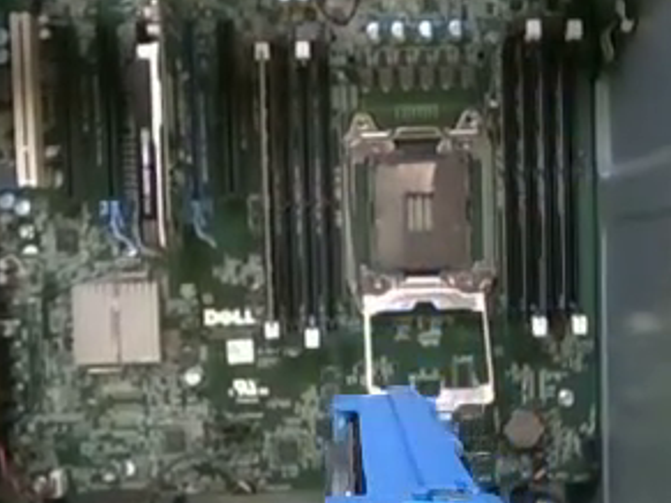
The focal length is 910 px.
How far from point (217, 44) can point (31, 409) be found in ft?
0.694

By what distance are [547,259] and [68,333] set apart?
0.828 ft

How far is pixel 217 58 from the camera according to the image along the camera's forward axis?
0.468 meters

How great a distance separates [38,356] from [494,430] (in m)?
0.242

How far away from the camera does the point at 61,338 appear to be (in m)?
0.467

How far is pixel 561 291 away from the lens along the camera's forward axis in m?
0.469

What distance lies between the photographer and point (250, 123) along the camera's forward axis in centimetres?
46.9

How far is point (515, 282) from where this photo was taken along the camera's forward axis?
1.542 feet

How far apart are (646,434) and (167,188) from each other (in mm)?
239

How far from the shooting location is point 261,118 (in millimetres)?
467

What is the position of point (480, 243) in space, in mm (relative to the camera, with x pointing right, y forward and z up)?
(75, 471, 3)

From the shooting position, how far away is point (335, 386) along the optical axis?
0.470 meters

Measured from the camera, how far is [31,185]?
0.458 metres

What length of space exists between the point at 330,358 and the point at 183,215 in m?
0.106

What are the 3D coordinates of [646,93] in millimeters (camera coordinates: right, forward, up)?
(135, 399, 68)

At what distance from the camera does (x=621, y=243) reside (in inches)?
17.28

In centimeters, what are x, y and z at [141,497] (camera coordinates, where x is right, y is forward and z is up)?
(-10.3, 47.0, -13.1)

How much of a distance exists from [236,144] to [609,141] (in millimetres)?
191
